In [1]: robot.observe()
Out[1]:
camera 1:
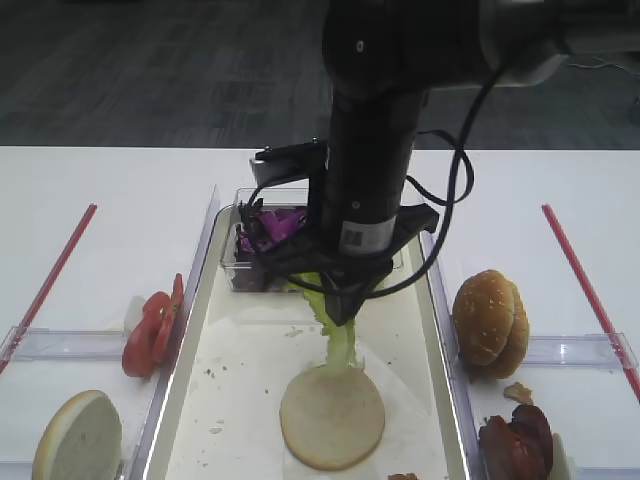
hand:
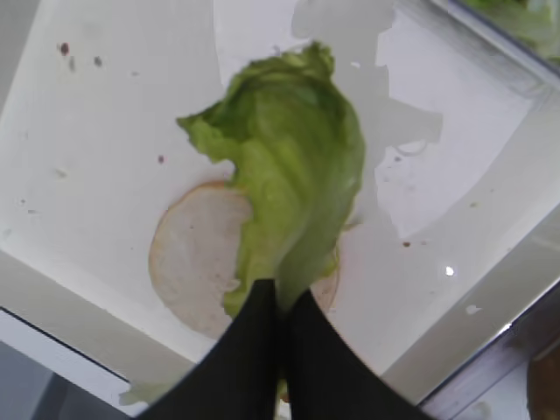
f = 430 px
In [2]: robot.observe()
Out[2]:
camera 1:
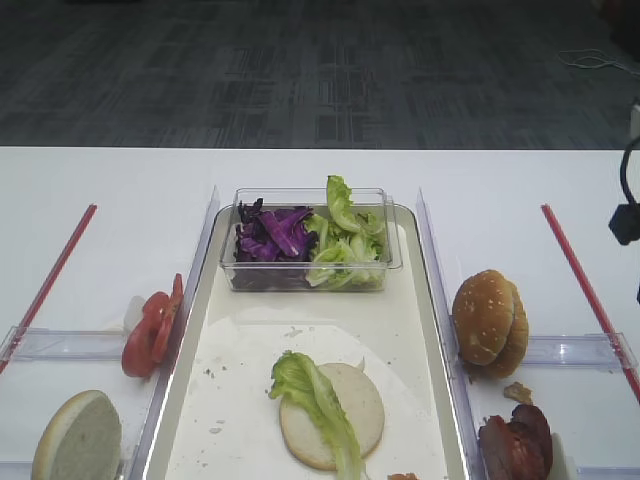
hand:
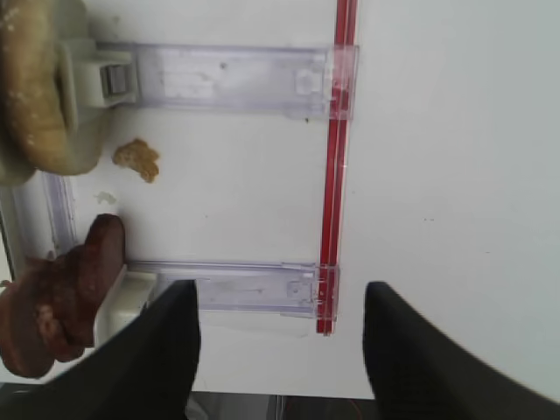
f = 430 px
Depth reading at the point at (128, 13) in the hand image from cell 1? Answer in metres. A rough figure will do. 0.18m
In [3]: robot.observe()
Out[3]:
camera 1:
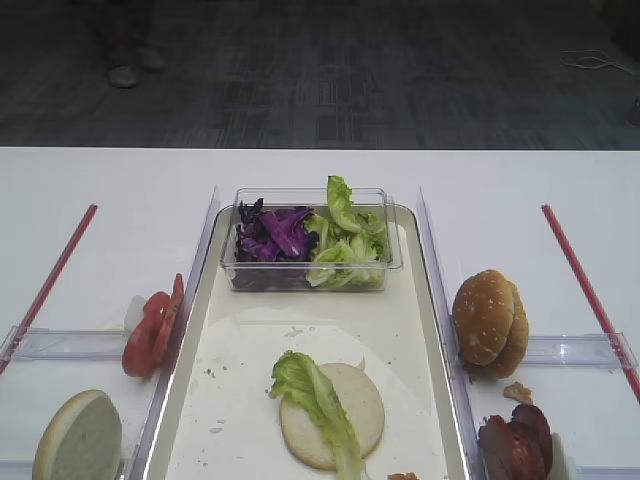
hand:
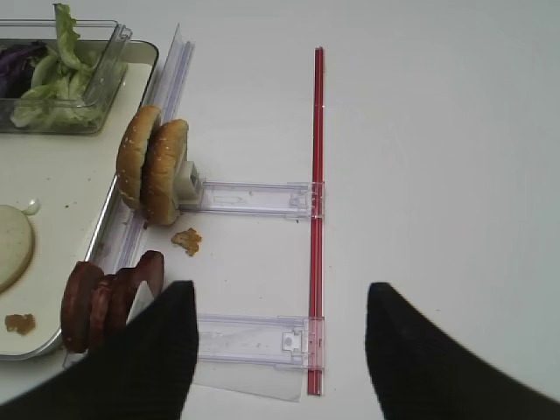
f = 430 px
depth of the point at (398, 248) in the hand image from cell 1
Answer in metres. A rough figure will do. 0.20m
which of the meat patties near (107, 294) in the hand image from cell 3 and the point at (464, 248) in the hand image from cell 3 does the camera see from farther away The point at (464, 248) in the hand image from cell 3
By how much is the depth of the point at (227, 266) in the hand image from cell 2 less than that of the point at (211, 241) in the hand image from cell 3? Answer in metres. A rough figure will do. 0.11m
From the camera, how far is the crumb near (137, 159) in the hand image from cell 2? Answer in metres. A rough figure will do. 0.25m
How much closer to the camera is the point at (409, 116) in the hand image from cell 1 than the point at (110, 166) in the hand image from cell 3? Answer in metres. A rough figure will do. 0.25m
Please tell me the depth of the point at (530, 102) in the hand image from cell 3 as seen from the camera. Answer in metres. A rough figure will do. 0.47m
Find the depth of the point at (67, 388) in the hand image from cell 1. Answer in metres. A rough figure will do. 0.35m
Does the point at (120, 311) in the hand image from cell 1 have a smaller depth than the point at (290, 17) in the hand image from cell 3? Yes
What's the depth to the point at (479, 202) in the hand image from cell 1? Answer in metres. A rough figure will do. 0.19m
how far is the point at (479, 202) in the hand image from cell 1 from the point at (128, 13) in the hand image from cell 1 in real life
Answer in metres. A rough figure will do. 0.17m
